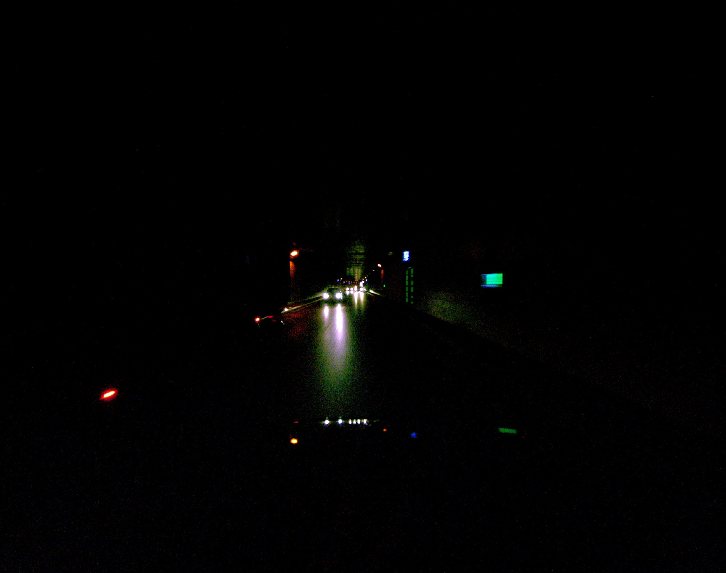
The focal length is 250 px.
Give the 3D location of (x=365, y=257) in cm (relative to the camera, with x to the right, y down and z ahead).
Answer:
(8, -329, 2664)

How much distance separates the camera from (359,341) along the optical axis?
772 centimetres

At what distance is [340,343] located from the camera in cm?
751

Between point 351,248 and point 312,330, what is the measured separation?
1104 cm

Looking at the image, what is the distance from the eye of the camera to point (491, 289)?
5589 millimetres

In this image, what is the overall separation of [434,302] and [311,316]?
7342 mm

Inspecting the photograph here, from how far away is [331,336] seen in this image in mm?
8613

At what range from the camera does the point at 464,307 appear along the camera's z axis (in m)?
7.08

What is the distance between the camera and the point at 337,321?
12194mm

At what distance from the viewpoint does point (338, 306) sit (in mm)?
21050

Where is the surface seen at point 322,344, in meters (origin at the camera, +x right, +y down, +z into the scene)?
(-1.23, 1.62, 7.50)

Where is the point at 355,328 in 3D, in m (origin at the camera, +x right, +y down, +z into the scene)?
(-0.35, 1.54, 10.03)

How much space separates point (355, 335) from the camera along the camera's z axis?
28.8 ft

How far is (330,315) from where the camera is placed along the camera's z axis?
48.0 ft
